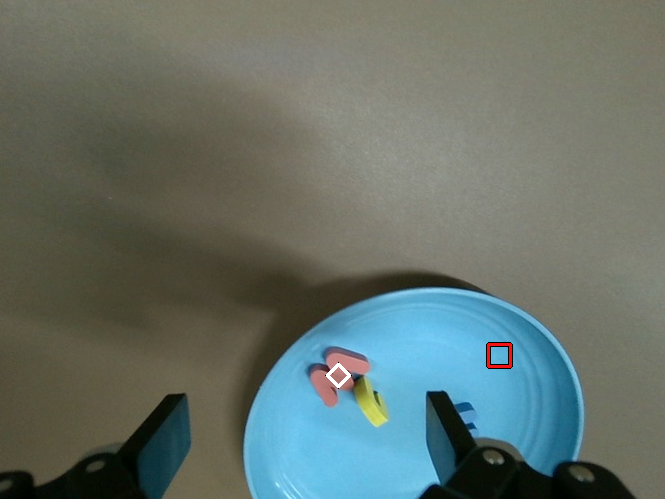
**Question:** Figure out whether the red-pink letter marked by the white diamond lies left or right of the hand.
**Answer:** Right, judging by the image.

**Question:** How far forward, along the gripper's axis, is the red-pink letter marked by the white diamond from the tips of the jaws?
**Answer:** Still 6.0 centimeters.

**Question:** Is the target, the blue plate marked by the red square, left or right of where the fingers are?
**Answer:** right

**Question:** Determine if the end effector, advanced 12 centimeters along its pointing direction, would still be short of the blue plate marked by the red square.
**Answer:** No

